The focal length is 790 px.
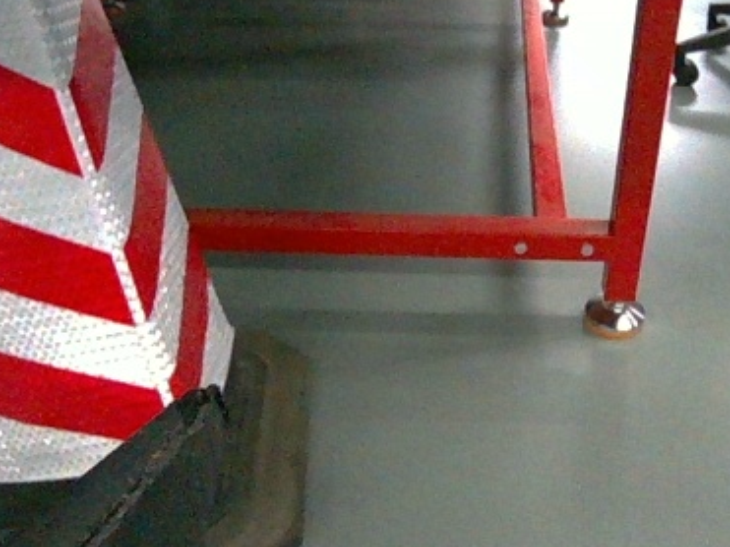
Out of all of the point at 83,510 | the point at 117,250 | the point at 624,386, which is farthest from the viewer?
the point at 624,386

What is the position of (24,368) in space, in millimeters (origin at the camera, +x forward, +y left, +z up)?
(693, 278, -78)

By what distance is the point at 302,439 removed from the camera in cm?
86.2

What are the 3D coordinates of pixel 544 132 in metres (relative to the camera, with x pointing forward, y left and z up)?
(1.187, -0.278, 0.218)

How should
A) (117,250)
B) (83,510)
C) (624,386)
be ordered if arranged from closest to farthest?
(83,510) → (117,250) → (624,386)

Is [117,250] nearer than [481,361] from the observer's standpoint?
Yes

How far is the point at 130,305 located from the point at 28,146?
0.148 m

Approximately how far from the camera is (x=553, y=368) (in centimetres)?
95.6

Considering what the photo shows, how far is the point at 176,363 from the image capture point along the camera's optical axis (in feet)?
2.389

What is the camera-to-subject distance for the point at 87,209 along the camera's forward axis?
63.3cm

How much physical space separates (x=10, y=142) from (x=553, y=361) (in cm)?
64.4

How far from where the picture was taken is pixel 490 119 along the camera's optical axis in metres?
1.586

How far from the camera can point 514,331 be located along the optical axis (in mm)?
1019

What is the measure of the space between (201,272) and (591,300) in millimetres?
519

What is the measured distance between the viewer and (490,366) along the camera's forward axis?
96.8 centimetres

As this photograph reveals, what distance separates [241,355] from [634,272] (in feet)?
1.609

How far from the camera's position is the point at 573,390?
36.37 inches

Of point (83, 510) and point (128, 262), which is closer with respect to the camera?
point (83, 510)

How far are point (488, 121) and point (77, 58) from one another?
3.557ft

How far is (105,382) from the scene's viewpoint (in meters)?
0.702

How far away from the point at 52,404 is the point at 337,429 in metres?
0.309

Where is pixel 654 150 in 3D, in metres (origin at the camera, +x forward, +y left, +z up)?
(0.852, -0.327, 0.139)
